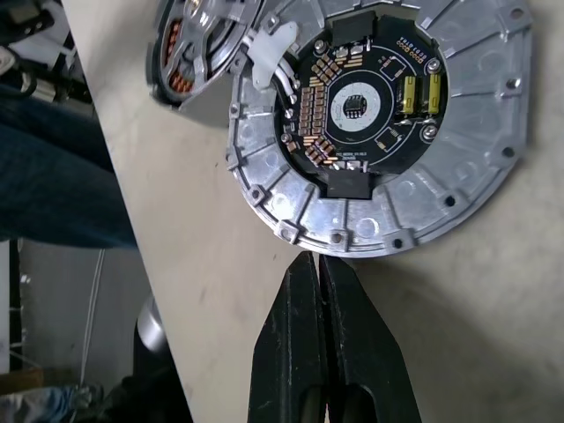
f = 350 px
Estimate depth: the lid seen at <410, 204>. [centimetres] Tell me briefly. In this image, the depth of the lid seen at <410, 204> is roughly 8.7 centimetres.
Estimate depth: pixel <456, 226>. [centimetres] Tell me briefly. In this image, the depth of pixel <456, 226> is roughly 8.4 centimetres.
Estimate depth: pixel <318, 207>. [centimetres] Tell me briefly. In this image, the depth of pixel <318, 207> is roughly 9.9 centimetres.
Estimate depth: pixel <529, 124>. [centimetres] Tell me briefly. In this image, the depth of pixel <529, 124> is roughly 8.0 centimetres.
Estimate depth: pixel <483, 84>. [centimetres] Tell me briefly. In this image, the depth of pixel <483, 84> is roughly 8.0 centimetres.
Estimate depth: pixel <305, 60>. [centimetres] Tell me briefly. In this image, the depth of pixel <305, 60> is roughly 10.7 centimetres.
